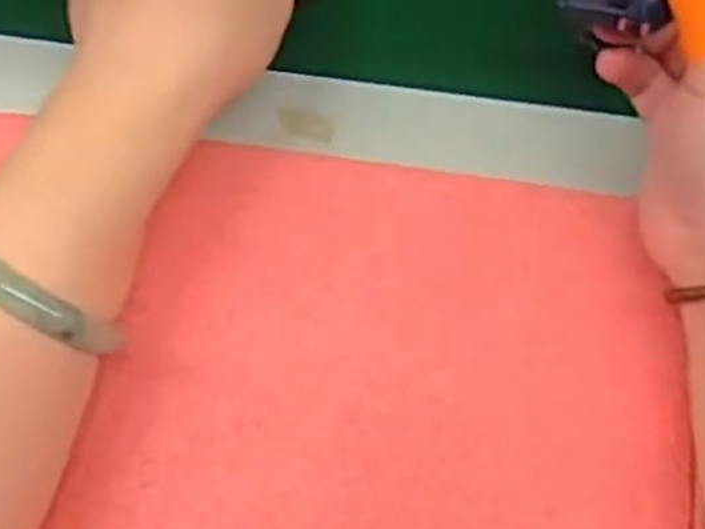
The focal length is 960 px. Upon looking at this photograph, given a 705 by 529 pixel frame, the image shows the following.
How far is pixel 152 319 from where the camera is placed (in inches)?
13.32

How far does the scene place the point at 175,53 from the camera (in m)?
0.304

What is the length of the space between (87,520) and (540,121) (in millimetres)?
219

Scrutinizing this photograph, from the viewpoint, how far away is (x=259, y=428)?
1.085 ft

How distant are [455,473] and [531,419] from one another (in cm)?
3.3

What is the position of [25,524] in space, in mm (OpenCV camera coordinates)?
(-102, 81, 291)

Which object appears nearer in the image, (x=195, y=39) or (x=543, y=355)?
(x=195, y=39)

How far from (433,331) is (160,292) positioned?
98mm

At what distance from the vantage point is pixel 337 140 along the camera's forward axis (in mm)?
376

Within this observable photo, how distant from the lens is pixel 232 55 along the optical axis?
0.321 metres

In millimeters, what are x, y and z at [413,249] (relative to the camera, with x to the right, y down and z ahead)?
(22, -5, 351)

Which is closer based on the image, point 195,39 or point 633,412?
point 195,39

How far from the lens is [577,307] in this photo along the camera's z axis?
35.2cm

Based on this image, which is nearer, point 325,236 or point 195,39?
point 195,39

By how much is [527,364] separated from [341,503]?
8.2 cm

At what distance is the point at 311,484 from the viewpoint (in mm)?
326

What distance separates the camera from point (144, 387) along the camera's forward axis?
1.090 feet

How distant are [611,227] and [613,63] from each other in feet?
0.191

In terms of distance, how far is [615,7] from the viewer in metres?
0.326

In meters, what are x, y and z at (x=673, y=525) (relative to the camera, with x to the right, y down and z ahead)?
(0.109, 0.089, 0.333)

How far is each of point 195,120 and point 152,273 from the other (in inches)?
2.43
